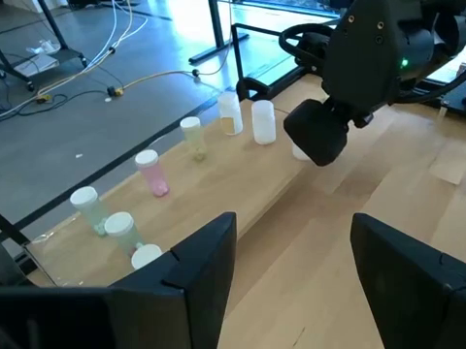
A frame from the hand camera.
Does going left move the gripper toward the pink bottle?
Yes.
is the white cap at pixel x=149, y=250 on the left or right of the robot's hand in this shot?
left
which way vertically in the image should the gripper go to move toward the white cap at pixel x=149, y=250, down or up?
down
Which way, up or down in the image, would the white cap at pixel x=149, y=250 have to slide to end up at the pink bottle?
up
